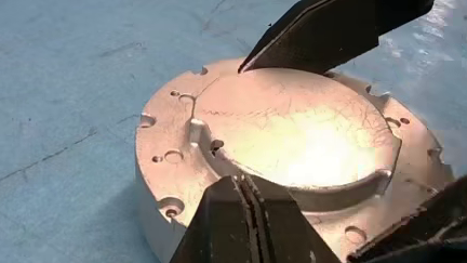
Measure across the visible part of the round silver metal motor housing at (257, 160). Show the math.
Physical size ≈ 9.0 cm
Edge pixels: (136, 163), (439, 157)
Size in the image = sqrt((439 - 136)^2 + (163 - 157)^2) = 303 px
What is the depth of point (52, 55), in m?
0.222
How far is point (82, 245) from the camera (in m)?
0.137
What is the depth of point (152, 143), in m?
0.124
